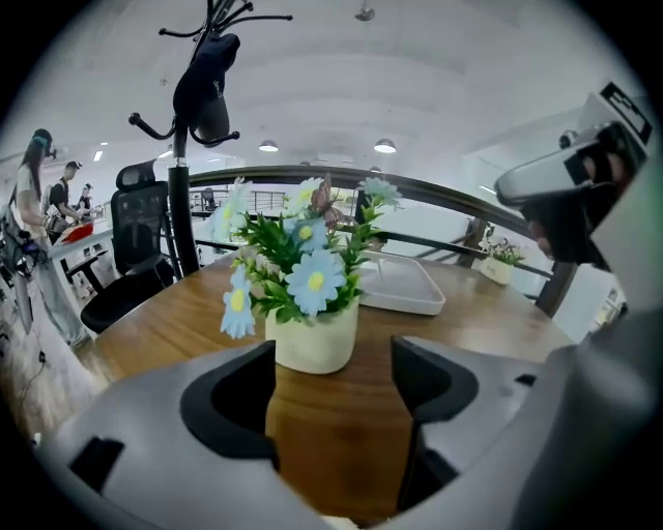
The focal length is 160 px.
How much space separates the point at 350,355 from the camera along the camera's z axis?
16.6 cm

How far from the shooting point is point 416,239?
24.31 inches

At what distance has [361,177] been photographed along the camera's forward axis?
53.6 centimetres

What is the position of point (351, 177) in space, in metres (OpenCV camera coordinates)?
(0.067, -0.329, 0.541)

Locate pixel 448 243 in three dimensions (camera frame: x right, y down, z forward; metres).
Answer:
(0.502, -0.093, 0.596)

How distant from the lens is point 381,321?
225 millimetres

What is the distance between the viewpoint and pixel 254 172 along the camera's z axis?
1.928 feet

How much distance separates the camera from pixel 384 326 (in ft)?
0.71

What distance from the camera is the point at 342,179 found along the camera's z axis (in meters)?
0.55

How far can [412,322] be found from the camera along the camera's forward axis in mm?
226

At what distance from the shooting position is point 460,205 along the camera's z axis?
0.51 meters
